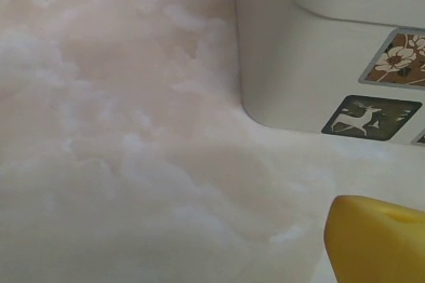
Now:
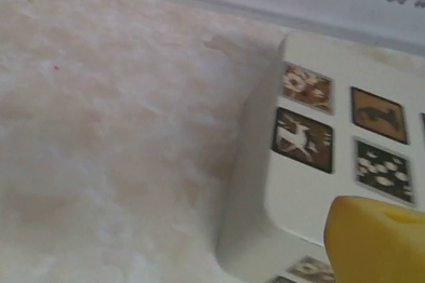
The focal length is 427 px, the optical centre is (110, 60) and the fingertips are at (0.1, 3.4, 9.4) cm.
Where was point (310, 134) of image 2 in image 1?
out of view
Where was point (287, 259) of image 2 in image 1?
[359, 58]
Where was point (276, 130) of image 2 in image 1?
out of view
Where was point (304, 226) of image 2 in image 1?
out of view
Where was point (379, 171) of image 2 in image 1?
out of view
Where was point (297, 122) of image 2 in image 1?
out of view
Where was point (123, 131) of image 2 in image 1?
out of view
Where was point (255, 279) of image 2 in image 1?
[311, 121]
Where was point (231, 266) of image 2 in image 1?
[271, 113]
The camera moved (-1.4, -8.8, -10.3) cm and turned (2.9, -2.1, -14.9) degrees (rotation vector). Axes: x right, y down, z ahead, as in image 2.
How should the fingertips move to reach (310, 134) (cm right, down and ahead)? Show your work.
Same point in image 1: out of view, so can't triangulate
Depth by eye ≈ 27.3 cm
Right of the camera = (x - centre x) * depth / focal length = (310 - 110) * 27.3 / 427 = 12.8 cm
Down from the camera = (y - centre y) * depth / focal length = (134 - 60) * 27.3 / 427 = 4.7 cm
Offset = (right, down, depth) - fingertips = (12.8, 4.7, 27.3) - (0.1, 3.4, 9.4) = (12.7, 1.3, 17.9) cm
If I closed now, would that point be between the fingertips? no
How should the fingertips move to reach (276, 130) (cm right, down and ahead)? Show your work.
Same point in image 1: out of view, so can't triangulate
Depth by eye ≈ 27.2 cm
Right of the camera = (x - centre x) * depth / focal length = (276 - 110) * 27.2 / 427 = 10.6 cm
Down from the camera = (y - centre y) * depth / focal length = (130 - 60) * 27.2 / 427 = 4.5 cm
Offset = (right, down, depth) - fingertips = (10.6, 4.5, 27.2) - (0.1, 3.4, 9.4) = (10.5, 1.1, 17.8) cm
If I closed now, would that point be between the fingertips? no
